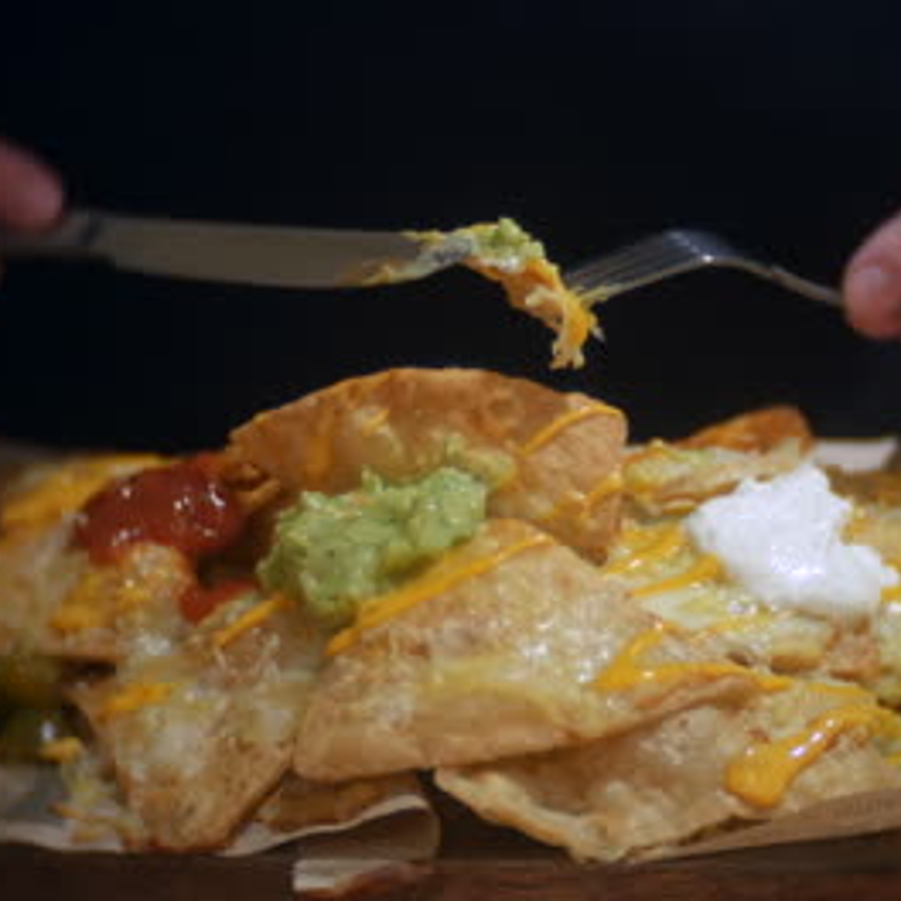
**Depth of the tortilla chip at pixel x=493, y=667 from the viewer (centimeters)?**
Estimated at 55.5 cm.

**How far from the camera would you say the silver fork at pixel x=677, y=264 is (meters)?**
Close to 0.570 m.

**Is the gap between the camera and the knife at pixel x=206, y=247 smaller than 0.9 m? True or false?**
True.

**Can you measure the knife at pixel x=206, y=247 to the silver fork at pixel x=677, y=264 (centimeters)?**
Somewhere around 12.4 cm.

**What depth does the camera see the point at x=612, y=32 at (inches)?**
About 24.8 in from the camera.

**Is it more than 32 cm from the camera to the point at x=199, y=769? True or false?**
True.

